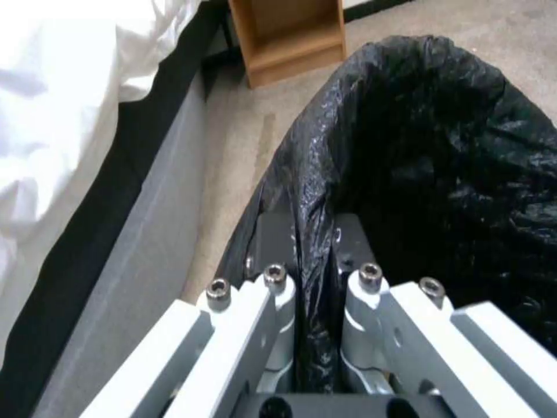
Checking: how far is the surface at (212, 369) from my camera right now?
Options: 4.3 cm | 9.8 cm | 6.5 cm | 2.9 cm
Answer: 6.5 cm
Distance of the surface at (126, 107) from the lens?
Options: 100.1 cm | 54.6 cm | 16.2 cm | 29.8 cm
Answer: 54.6 cm
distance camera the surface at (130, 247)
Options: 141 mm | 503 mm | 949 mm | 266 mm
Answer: 503 mm
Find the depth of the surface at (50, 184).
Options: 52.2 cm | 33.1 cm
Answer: 33.1 cm
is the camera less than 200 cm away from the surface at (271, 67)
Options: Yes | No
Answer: Yes
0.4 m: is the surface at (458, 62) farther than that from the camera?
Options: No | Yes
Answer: No
